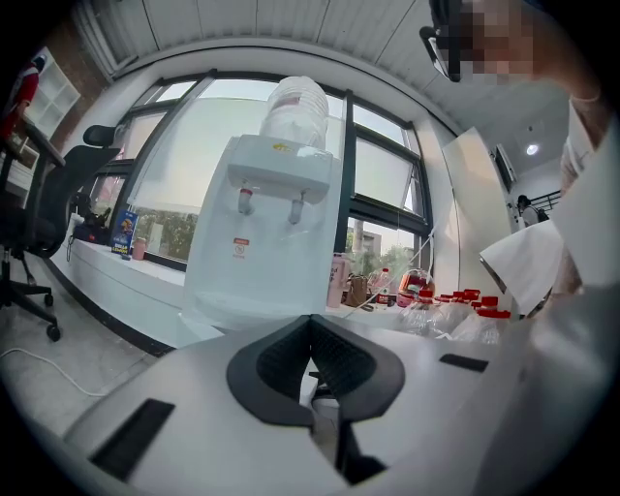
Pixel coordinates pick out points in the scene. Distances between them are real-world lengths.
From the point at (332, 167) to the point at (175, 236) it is 1.098 meters.
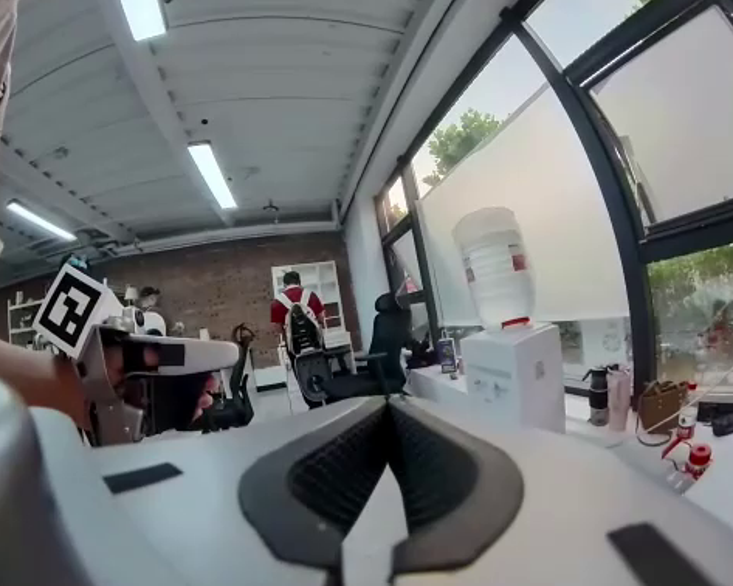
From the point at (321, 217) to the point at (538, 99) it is 3.465 meters.
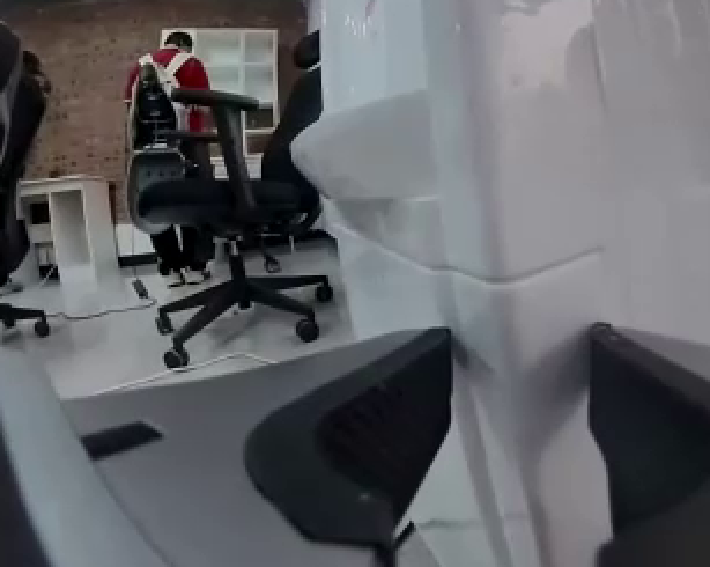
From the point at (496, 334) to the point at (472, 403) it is 0.032 meters.
